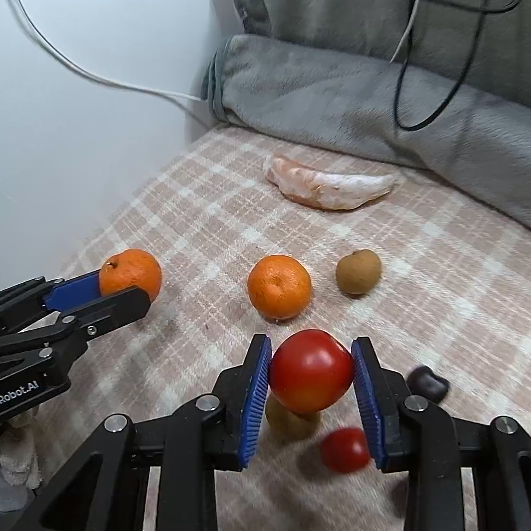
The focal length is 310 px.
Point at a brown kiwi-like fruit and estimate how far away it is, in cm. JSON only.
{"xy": [358, 273], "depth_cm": 17.0}
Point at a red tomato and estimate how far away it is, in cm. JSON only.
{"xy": [311, 370], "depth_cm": 10.0}
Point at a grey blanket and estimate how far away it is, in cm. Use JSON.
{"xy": [480, 141], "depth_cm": 17.2}
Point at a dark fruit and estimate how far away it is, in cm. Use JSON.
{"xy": [427, 384], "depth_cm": 13.1}
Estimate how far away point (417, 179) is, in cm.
22.4
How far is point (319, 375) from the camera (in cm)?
9.9
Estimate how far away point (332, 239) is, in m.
0.207
